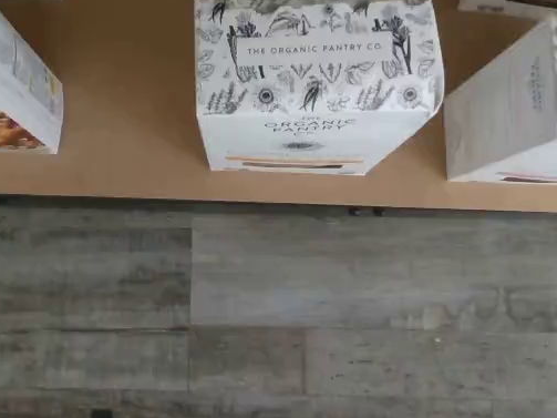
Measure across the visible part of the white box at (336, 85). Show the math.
True size ≈ 12.2 cm
Edges: (197, 84), (442, 87)
Size in pixels = √((442 − 197)² + (87 − 84)²) = 245 px
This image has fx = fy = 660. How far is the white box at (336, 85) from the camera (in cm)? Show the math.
Distance = focal length × true size / size in pixels = 660 × 12.2 / 245 = 32.9 cm
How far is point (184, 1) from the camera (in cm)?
53.8
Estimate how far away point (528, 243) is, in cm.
56.7
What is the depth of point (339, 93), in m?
0.332
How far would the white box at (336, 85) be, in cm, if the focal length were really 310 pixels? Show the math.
Distance = focal length × true size / size in pixels = 310 × 12.2 / 245 = 15.4 cm
